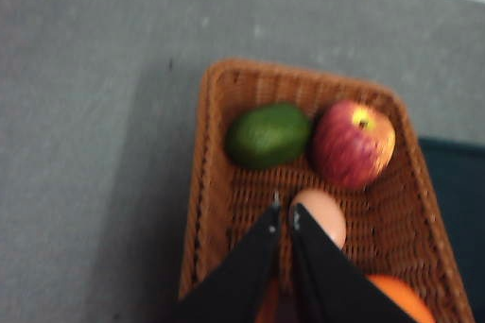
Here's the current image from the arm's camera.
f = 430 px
If the camera had to face the basket at [396, 232] squarely, which way would it rotate, left or right?

Right

If you read the image row by row starting at the bottom edge, which of the egg at [322, 207] or the red apple comes up first?

The egg

Pulling a blind down over this picture from the top, which disappears first: the egg at [322, 207] or the red apple?

The red apple

Trimming the picture from its right side, which would disappear sooner: the egg at [322, 207] or the orange at [396, 290]?

The orange

Put a dot at the midpoint of the orange at [396, 290] and the egg at [322, 207]: is the egg at [322, 207] to the dot's left or right?

Left

